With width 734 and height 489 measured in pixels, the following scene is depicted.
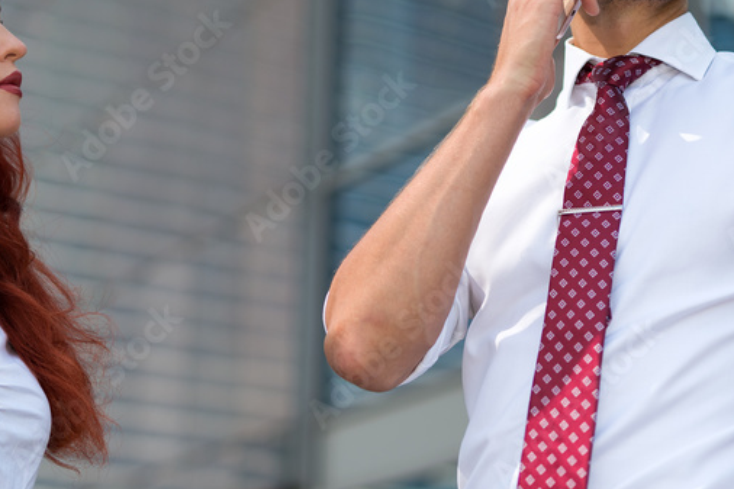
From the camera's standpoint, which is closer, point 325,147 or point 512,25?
point 512,25

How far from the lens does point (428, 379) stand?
7625mm

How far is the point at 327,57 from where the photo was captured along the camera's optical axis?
8928 mm

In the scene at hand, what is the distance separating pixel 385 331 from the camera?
2.30 meters

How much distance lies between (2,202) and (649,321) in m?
1.32

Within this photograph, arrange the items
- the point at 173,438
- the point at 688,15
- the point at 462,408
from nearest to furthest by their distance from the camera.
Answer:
the point at 688,15 → the point at 462,408 → the point at 173,438

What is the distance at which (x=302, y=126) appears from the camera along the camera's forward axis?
9.02 meters

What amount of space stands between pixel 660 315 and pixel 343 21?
683cm

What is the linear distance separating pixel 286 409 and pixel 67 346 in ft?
20.4

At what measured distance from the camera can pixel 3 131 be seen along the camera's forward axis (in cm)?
265

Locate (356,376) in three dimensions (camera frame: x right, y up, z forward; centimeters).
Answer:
(-2, -20, 235)

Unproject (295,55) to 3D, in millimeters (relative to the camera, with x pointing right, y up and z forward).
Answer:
(-436, 1144, 9159)

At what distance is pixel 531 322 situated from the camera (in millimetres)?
2359

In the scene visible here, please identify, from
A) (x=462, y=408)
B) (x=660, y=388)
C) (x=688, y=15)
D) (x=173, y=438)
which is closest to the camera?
(x=660, y=388)

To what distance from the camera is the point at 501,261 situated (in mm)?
2470

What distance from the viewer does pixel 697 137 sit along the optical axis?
2379mm

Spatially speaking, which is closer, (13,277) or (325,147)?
(13,277)

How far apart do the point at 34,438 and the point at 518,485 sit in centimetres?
83

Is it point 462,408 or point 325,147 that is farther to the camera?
point 325,147

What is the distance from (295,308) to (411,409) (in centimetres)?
157

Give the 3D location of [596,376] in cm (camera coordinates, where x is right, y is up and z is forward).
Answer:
(34, -19, 222)

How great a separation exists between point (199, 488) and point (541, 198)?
7451 mm

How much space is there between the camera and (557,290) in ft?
7.58
